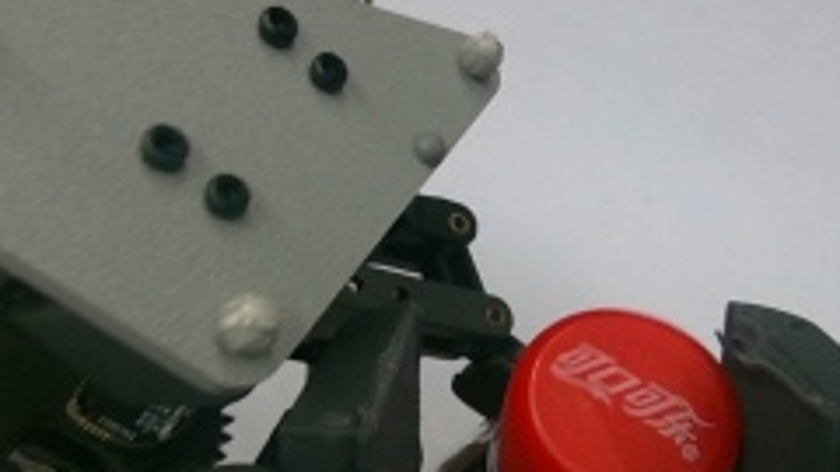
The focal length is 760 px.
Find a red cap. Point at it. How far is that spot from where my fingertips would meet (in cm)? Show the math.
Where the fingertips would meet: at (562, 361), depth ≈ 11.2 cm
Red cap: at (621, 421), depth ≈ 10.3 cm
Ahead = object depth − fingertip depth = 10.3 − 11.2 = -0.9 cm
Right of the fingertips ≈ 0.7 cm
Down from the fingertips ≈ 0.8 cm
Straight-line distance = √(ahead² + right² + down²) = √((-0.9)² + 0.7² + 0.8²) = 1.4 cm
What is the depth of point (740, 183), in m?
0.370
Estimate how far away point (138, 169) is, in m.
0.060
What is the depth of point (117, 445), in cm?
9.2
